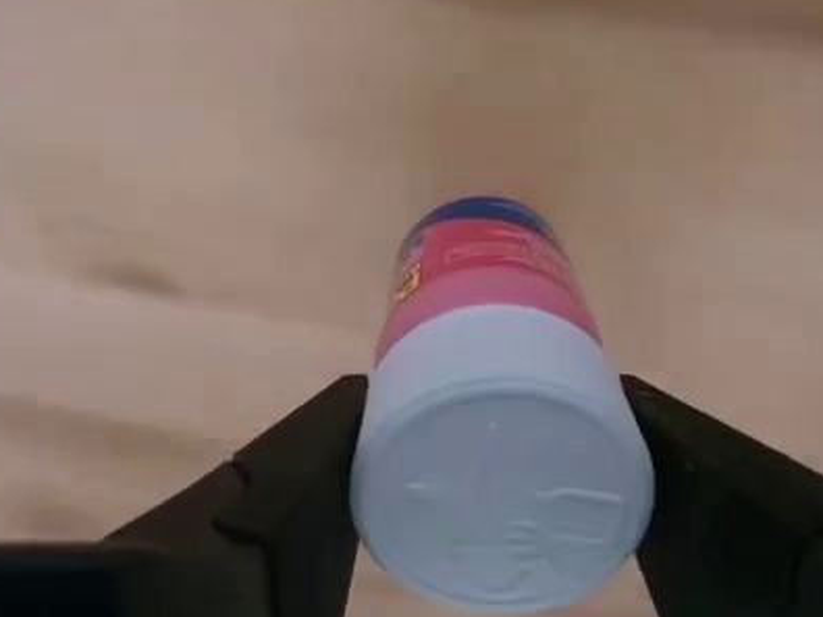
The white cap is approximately 3.5 centimetres in width.
